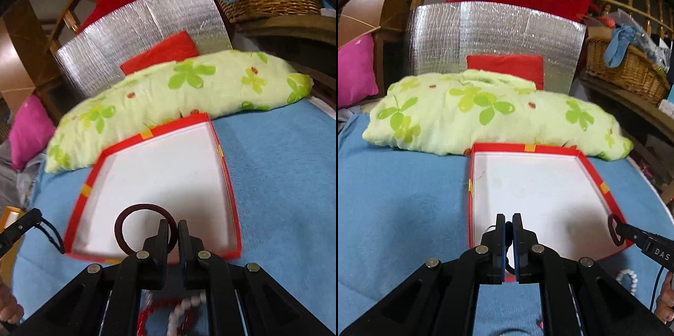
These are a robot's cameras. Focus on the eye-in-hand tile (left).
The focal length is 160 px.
- the spot at pixel (180,319) vs the spot at pixel (243,127) farther: The spot at pixel (243,127)
- proximity winner the spot at pixel (274,198) vs the spot at pixel (93,119): The spot at pixel (274,198)
- larger camera distance the spot at pixel (129,303) or the spot at pixel (269,156): The spot at pixel (269,156)
- the spot at pixel (66,243) depth from viewpoint: 0.208 meters
